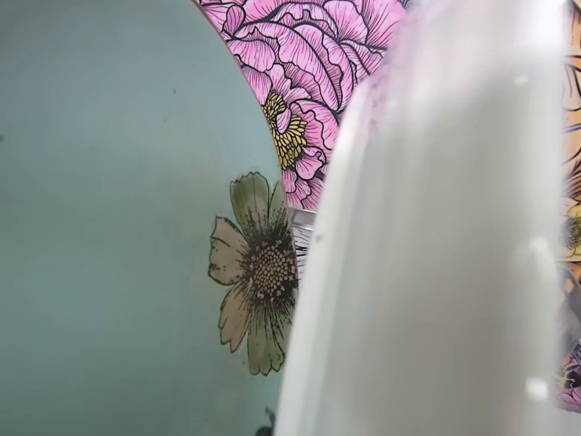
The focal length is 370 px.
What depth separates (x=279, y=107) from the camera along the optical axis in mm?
454

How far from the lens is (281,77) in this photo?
0.438 metres

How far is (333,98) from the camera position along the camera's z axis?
0.432 metres

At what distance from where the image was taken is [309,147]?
1.527 feet

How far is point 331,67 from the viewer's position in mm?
418

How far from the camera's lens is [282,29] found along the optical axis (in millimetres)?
415

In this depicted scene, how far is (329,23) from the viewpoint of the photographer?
0.400m

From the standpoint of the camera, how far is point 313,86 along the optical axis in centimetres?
43.2
